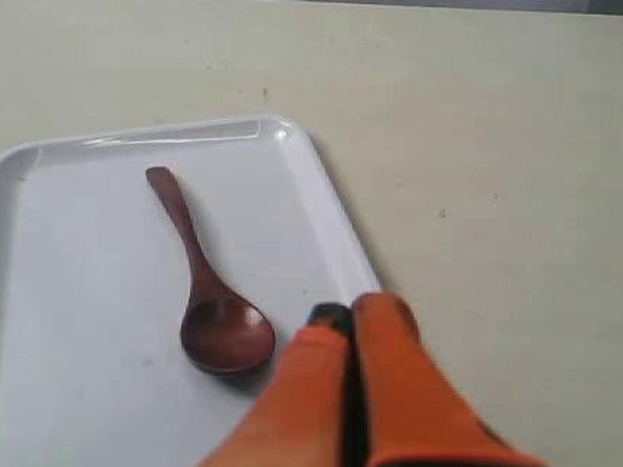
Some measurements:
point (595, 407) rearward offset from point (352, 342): 8.8 inches
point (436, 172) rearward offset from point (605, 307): 3.4 inches
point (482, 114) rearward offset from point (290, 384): 16.7 inches
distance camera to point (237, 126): 18.9 inches
